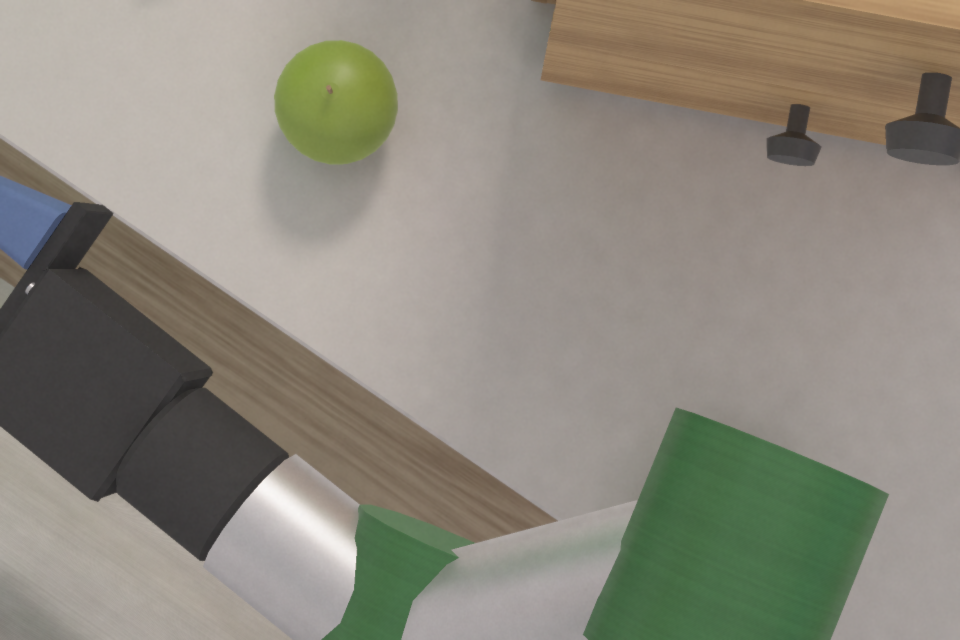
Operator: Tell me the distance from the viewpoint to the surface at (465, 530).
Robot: Around 58.5 in.
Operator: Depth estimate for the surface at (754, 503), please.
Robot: Around 15.8 in.
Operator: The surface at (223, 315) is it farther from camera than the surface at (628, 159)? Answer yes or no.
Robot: Yes.
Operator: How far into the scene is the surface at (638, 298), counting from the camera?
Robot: Around 32.0 in.
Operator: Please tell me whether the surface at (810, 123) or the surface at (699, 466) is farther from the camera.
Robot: The surface at (810, 123).
